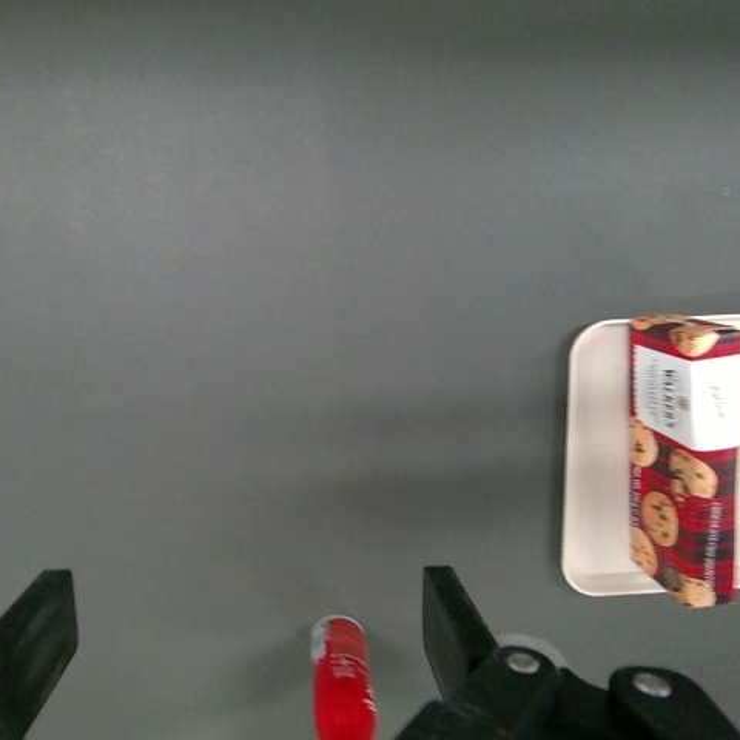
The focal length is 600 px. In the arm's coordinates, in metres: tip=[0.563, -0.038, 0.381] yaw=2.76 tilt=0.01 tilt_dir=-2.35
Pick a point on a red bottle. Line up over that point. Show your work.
Red bottle: pixel (343, 692)
Spot straight below the gripper: (270, 370)
Error right in the picture: about 0.056 m
Error up in the picture: about -0.235 m
Picture right, in the arm's axes = (cos(yaw), sin(yaw)) = (cos(2.76), sin(2.76)) = (-0.928, 0.372)
Picture up, in the arm's axes = (-sin(yaw), cos(yaw)) = (-0.372, -0.928)
Move = error right * picture right + error up * picture up = 0.056 * (-0.928, 0.372) + (-0.235) * (-0.372, -0.928) = (0.035, 0.239) m
New position = tip + move = (0.563, -0.038) + (0.035, 0.239) = (0.598, 0.201) m
Distance to move = sqrt(0.035^2 + 0.239^2) = 0.242 m
Lined up before moving (within 0.02 m)? 0.242 >= 0.02, so no
